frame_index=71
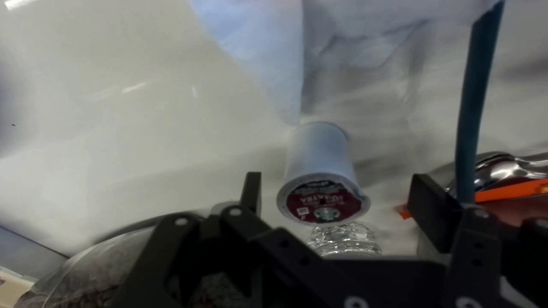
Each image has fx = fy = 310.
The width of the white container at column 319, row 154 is 0.043 m.
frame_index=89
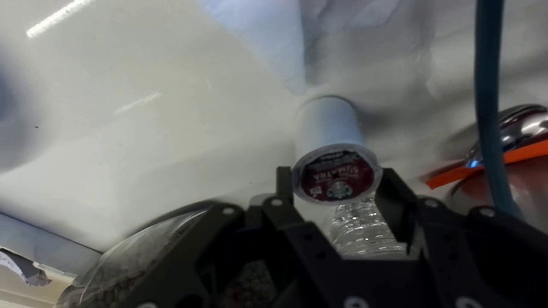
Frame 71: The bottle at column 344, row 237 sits 0.278 m from the camera.
